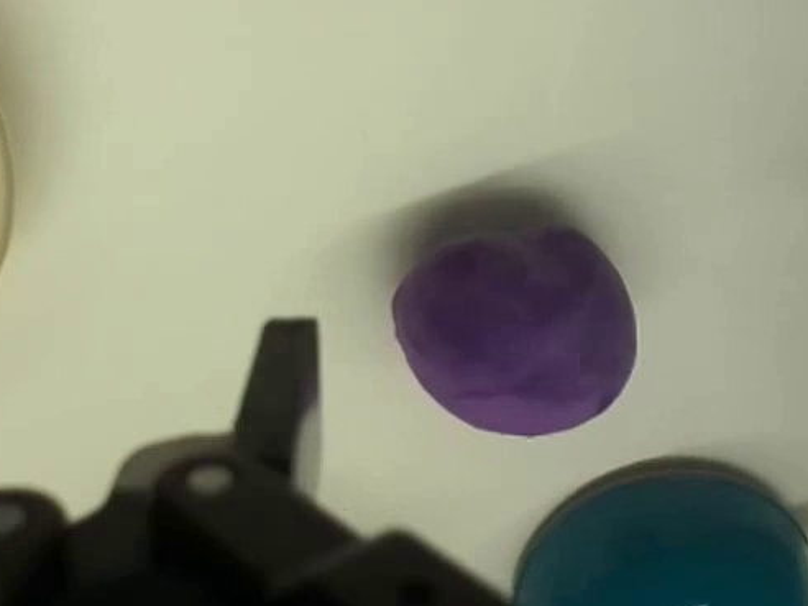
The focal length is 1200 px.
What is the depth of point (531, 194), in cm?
42.4
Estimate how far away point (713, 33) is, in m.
0.405
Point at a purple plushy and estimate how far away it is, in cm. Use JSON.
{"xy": [516, 321], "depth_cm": 38.1}
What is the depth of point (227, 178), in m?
0.408
